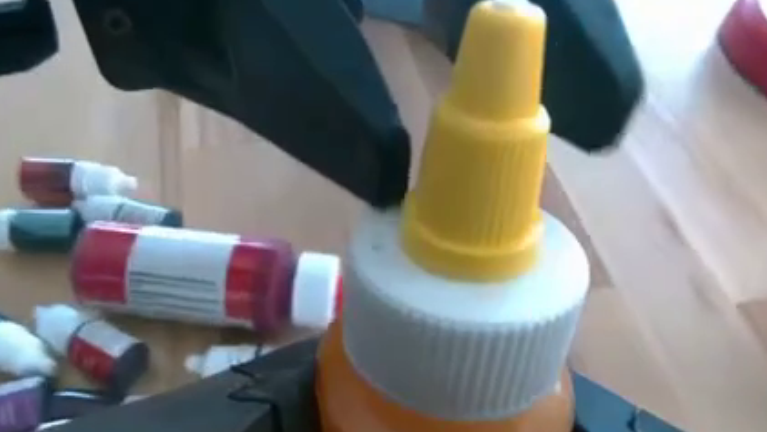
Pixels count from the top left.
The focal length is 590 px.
real length of the yellow cap at (472, 219): 3 centimetres.
gripper opening for the yellow cap at (472, 219): 1 centimetre.
the yellow cap at (472, 219) depth from viewpoint: 6 centimetres.
